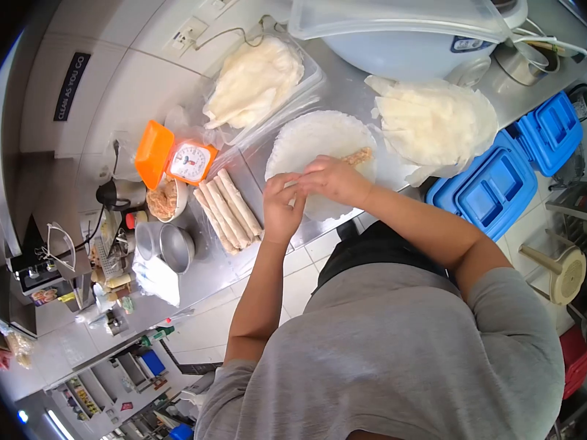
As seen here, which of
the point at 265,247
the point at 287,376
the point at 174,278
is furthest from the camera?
the point at 174,278

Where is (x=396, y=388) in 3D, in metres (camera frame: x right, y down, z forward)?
(0.082, 0.138, 0.131)

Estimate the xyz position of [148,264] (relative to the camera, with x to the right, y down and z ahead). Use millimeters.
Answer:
(-623, 183, 801)

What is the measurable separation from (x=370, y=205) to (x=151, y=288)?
3.125ft

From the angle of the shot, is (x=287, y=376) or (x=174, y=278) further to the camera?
(x=174, y=278)

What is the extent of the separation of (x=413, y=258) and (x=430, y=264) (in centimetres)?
3.3

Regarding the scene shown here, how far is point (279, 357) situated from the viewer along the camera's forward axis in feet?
0.674

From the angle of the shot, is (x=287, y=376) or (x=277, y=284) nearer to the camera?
(x=287, y=376)

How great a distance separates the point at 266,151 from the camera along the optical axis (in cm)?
53.8

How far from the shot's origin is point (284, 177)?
418mm

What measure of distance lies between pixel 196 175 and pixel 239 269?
30.2 centimetres

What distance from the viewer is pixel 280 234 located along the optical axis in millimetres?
404

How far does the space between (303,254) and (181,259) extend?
0.955m

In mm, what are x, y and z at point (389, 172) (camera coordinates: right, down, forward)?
(199, -100, 433)

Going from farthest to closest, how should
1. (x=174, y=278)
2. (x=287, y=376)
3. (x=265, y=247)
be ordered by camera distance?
(x=174, y=278), (x=265, y=247), (x=287, y=376)

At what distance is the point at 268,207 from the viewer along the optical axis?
40.7 centimetres

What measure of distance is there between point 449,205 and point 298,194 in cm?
52.0

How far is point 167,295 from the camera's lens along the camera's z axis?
81.5cm

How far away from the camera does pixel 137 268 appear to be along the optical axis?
827mm

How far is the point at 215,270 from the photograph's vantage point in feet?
2.195

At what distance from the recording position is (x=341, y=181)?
36.1 centimetres

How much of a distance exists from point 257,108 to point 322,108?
15.0cm
